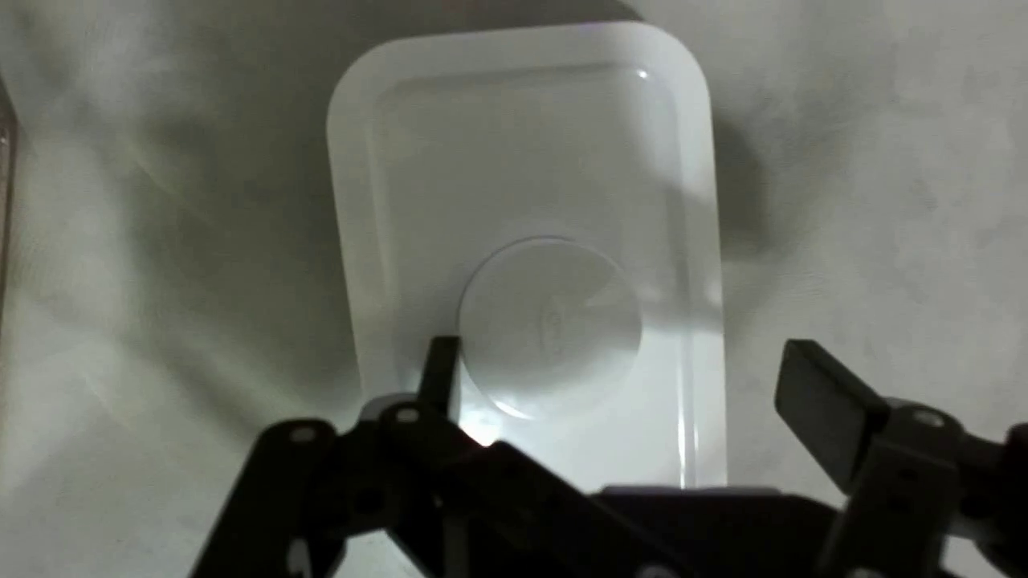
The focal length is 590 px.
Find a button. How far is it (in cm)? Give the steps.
Pixel: (552, 326)
Edges: (518, 244), (577, 410)
Size in the image = √((577 − 518)² + (410 − 244)²) = 176 px
Real size ≈ 5.6 cm
Depth = focal length × real size ÷ size in the image = 590 × 5.6 ÷ 176 = 18.8 cm
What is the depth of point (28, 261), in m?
0.178
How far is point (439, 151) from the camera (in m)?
0.177
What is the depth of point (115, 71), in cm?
16.9
